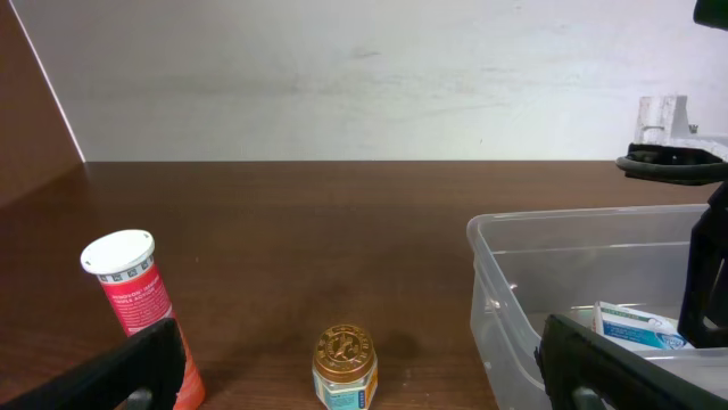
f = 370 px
the small gold-lidded jar L-R distance from jaws: Left: 1.3cm.
the container located at x=562, y=260 L-R distance from jaws: Right: 16.9cm.
the small gold-lidded jar approach depth from fingertips: 10.0cm.
the container located at x=562, y=260 approach-axis distance ahead of gripper: 19.2cm.
